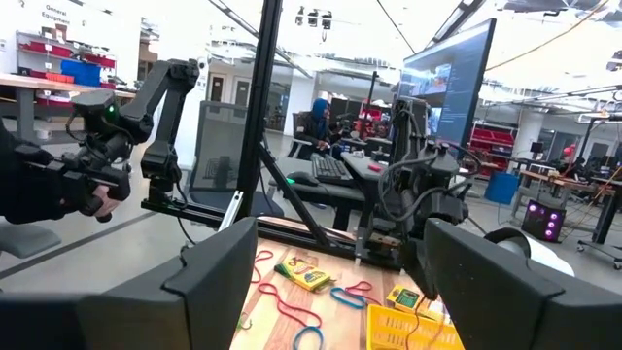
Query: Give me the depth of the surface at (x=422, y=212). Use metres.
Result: 0.474 m.
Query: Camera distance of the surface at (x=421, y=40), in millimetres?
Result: 4694 mm.
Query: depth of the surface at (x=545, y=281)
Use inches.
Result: 2.5 in.
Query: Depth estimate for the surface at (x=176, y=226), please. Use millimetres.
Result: 2785 mm.
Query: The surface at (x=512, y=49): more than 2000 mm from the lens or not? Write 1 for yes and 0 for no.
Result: 1
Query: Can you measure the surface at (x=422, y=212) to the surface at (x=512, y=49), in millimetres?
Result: 5303 mm.
